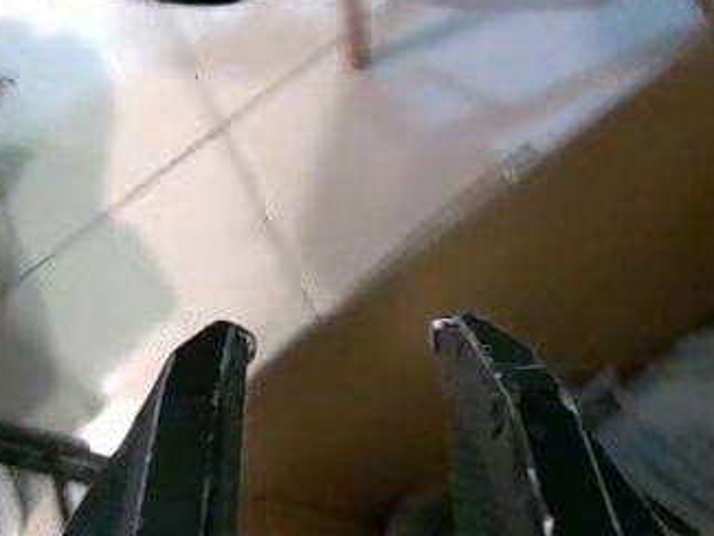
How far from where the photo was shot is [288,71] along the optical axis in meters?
1.039

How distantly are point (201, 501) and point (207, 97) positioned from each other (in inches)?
40.99

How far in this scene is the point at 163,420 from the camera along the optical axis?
8.1 cm

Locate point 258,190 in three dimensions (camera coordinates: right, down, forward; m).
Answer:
(-0.110, -0.086, 0.998)

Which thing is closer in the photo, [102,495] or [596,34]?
[102,495]

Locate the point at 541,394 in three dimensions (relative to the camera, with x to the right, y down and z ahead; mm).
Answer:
(17, 12, 89)

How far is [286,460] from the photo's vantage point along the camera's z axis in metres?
0.507

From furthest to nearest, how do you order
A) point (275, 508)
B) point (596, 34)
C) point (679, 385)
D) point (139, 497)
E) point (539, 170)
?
point (596, 34) > point (679, 385) > point (275, 508) > point (539, 170) > point (139, 497)

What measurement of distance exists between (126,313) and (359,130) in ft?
1.091

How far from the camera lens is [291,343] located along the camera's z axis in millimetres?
425

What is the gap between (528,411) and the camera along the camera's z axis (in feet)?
0.282

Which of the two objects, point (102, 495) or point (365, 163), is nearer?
point (102, 495)

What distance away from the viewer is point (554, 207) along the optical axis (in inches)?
17.49

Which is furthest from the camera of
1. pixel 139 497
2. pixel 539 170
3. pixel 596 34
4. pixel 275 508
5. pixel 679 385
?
pixel 596 34

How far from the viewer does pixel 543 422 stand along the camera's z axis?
85 mm

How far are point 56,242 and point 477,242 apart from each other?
2.593 ft

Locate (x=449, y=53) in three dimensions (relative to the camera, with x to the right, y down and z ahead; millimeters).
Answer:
(95, -223, 955)

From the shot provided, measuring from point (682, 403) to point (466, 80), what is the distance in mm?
417

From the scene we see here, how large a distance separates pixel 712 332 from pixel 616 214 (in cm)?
23.6

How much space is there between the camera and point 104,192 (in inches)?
43.12

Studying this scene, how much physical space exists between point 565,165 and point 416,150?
0.516 meters

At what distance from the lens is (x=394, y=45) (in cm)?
98.8

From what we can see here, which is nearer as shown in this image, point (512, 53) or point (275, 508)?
point (275, 508)
